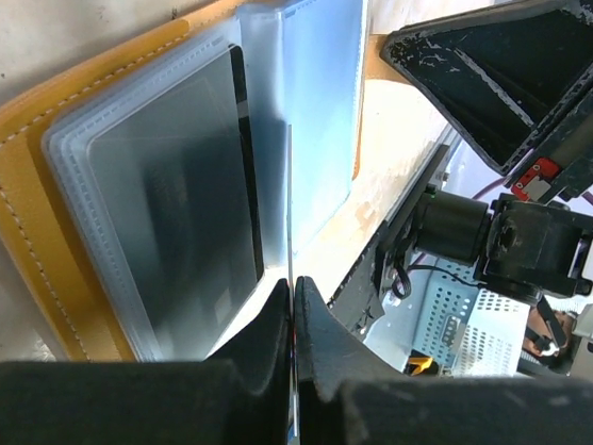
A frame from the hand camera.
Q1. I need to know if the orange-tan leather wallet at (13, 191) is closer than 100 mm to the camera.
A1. yes

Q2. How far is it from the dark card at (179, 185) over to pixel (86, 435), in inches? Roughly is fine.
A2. approximately 3 in

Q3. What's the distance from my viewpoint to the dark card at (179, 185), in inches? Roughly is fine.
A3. approximately 4 in

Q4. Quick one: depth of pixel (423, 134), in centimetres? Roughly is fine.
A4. approximately 40 cm

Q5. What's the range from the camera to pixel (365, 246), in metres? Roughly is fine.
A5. approximately 0.35 m

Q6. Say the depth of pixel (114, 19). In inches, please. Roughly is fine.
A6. approximately 4 in

